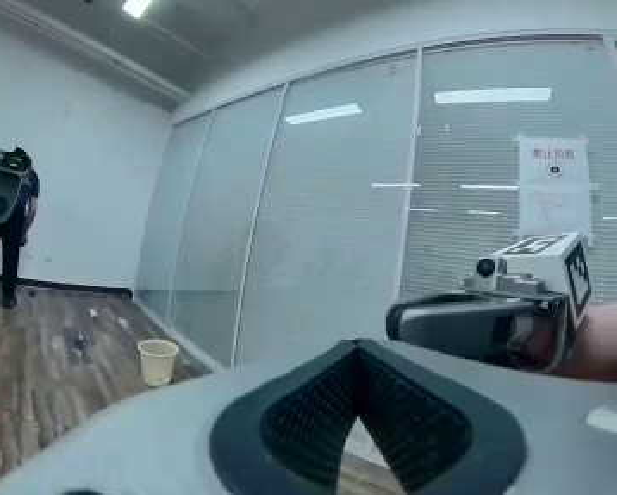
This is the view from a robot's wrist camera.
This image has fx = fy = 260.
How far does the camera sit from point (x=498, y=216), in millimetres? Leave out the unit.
954
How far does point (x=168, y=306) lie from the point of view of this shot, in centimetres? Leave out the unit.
255.8
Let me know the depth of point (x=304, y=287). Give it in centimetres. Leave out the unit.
155.0
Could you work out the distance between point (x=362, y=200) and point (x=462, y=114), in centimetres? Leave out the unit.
70.0
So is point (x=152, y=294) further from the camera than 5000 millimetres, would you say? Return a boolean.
false
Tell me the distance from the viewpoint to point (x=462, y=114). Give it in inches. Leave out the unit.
42.2
